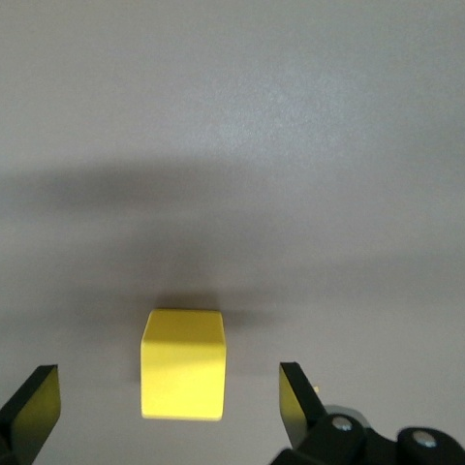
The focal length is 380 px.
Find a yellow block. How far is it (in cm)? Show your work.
Position in the image: (184, 343)
Edges: (183, 310), (183, 418)
Size in the image = 418 - 310 = 108 px
Physical size ≈ 6.5 cm
Distance = focal length * physical size / size in the image = 380 * 6.5 / 108 = 22.9 cm
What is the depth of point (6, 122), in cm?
23.2
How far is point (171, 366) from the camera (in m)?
0.215
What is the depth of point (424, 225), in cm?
23.8
